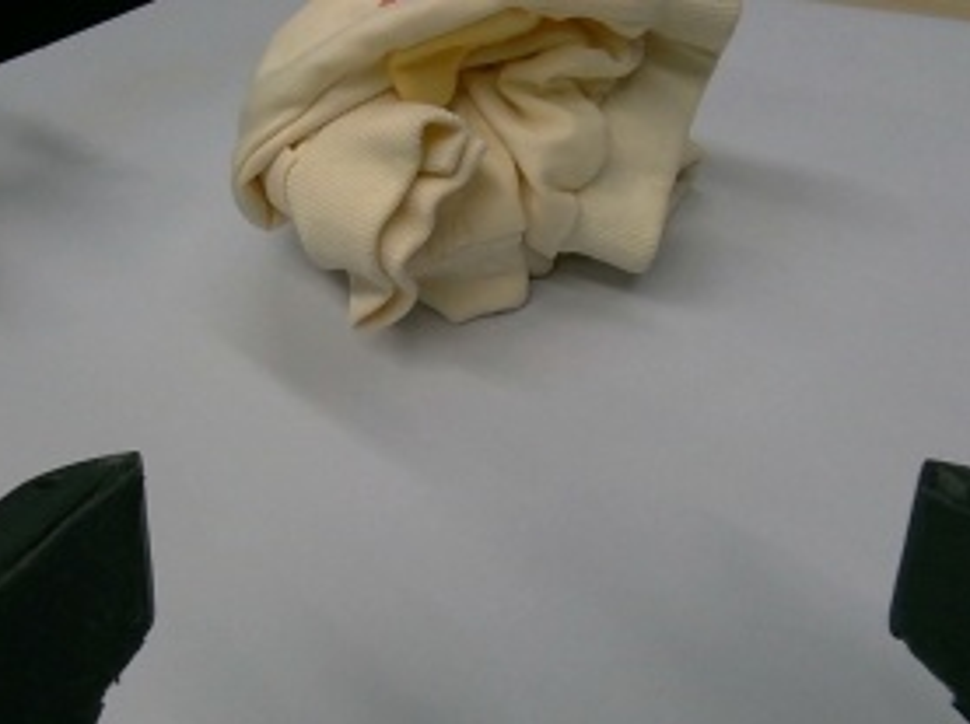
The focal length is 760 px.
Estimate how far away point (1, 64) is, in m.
0.54
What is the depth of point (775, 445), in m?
0.20
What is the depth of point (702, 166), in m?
0.29
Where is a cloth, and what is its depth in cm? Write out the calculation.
Location: (492, 148)
Opposite edges: (232, 164), (691, 164)
Apparent size = 691 - 232 = 459 px
True size ≈ 13.9 cm
Depth = focal length · true size / apparent size = 760 · 13.9 / 459 = 23.0 cm
